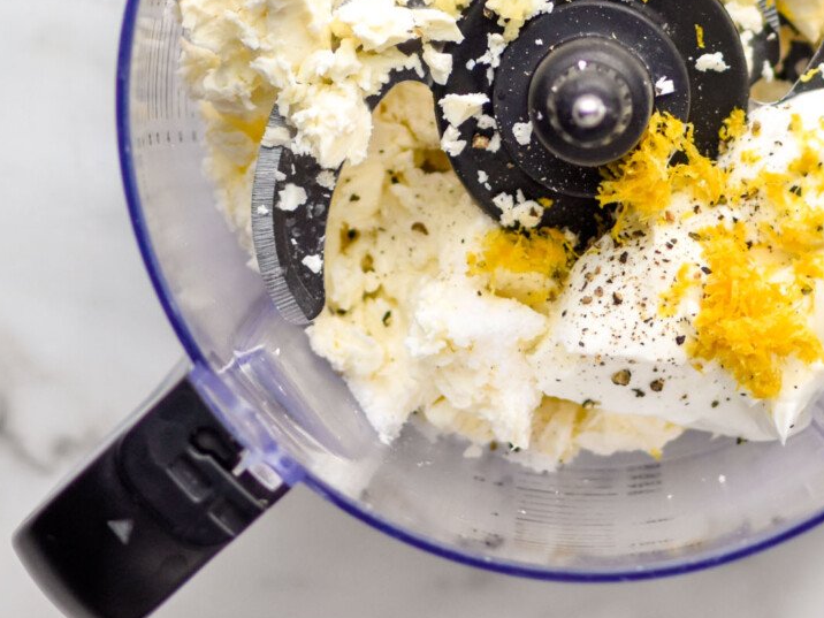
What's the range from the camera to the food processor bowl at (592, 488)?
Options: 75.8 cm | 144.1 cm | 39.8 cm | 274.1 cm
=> 39.8 cm
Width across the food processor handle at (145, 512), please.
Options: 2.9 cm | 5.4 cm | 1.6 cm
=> 2.9 cm
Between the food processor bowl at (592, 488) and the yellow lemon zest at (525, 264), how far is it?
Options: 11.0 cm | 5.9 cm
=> 5.9 cm
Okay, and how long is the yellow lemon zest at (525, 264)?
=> 2.2 cm
